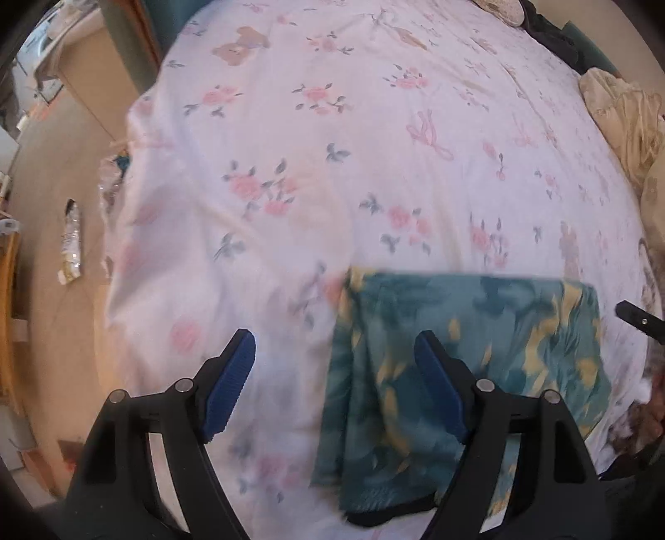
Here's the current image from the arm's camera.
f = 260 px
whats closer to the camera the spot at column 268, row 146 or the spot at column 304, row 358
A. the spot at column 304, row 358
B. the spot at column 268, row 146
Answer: A
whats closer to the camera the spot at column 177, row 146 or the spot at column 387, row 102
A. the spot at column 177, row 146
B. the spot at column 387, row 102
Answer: A
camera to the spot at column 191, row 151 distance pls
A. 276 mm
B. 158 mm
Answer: B
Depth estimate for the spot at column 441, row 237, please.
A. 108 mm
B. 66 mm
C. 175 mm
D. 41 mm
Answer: C
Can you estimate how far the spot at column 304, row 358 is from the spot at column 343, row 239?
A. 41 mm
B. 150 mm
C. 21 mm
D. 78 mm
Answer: D
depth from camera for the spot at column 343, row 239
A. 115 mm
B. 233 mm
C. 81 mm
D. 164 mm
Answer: D
